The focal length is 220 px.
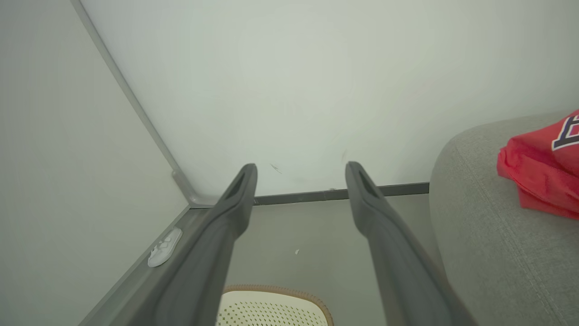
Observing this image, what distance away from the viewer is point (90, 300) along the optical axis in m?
0.63

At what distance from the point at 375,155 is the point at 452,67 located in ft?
0.98

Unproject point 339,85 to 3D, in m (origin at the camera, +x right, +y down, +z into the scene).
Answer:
(0.139, -0.209, 0.612)

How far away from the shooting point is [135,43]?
69.7cm

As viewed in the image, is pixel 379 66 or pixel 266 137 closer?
pixel 379 66

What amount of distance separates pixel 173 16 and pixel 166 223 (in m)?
0.72

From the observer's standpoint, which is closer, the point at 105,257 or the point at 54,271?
the point at 54,271

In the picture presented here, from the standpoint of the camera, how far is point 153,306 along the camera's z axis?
52mm

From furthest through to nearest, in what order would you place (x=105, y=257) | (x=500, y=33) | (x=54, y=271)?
(x=105, y=257) → (x=54, y=271) → (x=500, y=33)

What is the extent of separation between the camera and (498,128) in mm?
361

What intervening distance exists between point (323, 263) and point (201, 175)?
614 millimetres

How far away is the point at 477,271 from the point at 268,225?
65.9 centimetres

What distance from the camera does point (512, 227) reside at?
0.24 metres

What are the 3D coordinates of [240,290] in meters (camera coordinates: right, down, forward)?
(-0.103, 0.279, 0.487)

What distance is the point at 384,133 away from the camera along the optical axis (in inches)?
25.77

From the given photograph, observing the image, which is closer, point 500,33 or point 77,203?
point 500,33

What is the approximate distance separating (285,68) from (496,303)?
0.62 m

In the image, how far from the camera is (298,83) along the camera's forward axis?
636mm

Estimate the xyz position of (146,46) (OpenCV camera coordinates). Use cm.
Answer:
(-44.5, -36.5, 69.4)

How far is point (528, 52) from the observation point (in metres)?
0.46

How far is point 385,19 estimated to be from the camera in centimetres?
50.0

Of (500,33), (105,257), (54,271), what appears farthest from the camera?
(105,257)

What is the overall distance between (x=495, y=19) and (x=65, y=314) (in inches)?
49.86
